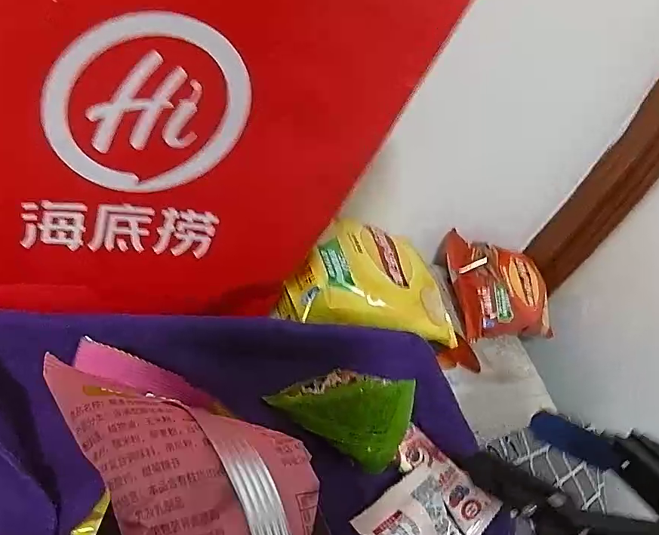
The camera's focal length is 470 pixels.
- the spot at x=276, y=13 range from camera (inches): 6.4
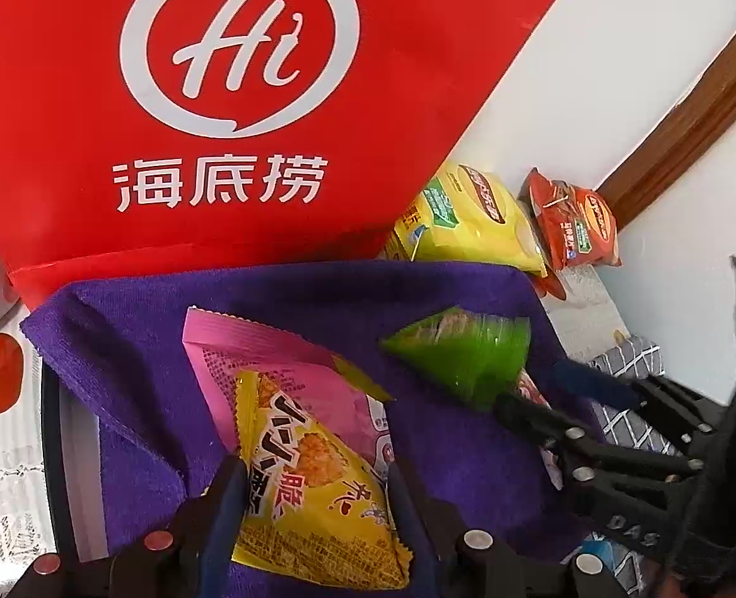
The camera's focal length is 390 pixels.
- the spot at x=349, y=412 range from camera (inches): 5.7
